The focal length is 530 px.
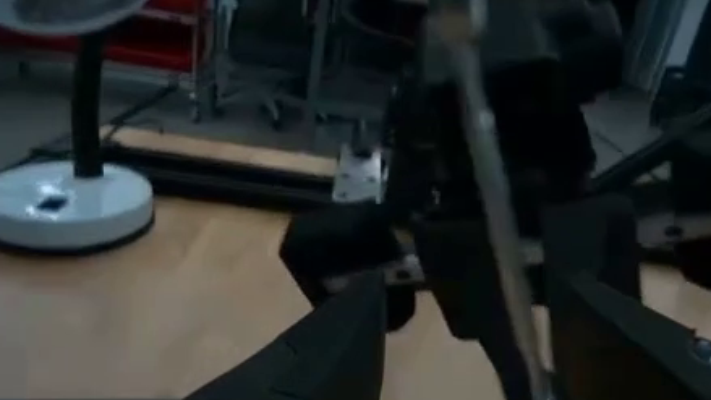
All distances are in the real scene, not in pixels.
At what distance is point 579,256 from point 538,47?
0.218 feet

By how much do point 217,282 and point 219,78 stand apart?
10.639ft

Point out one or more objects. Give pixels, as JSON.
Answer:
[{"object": "wrench", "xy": [494, 198]}]

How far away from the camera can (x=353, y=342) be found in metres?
0.075

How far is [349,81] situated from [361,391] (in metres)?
3.494

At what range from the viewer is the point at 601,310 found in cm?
7.9

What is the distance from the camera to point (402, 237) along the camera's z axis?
0.215 metres

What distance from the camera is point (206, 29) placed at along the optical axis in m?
3.294

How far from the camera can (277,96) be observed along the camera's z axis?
3543 mm

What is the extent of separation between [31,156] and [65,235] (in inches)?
6.54

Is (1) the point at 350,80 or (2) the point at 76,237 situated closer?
(2) the point at 76,237

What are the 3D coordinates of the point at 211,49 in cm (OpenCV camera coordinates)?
(-88.0, -93.4, 336.8)

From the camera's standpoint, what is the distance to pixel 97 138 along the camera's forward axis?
1.629ft

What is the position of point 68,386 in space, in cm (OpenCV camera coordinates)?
(-16.0, 10.5, 31.3)

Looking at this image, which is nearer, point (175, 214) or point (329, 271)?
point (329, 271)

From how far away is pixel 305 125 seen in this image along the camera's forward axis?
326.6 cm

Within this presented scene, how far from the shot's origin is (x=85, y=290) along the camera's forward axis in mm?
395

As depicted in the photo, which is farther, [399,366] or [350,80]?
[350,80]
